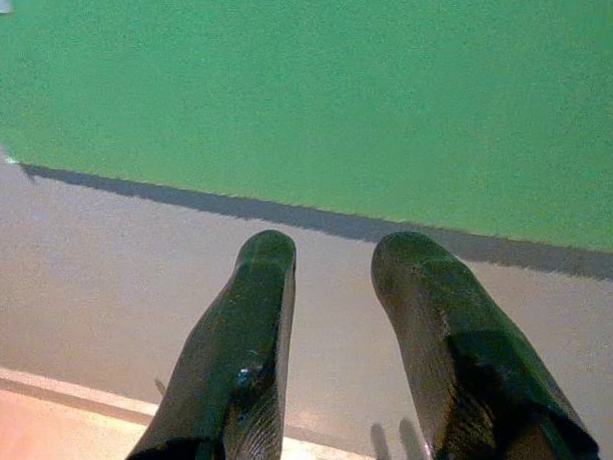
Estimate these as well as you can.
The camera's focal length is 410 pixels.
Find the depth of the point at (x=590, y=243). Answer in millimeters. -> 201 mm
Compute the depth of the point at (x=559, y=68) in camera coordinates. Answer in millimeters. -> 149 mm
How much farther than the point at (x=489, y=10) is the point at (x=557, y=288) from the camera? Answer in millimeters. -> 101 mm
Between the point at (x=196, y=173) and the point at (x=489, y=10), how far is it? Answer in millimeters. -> 164 mm
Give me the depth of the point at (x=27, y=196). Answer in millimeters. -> 310 mm
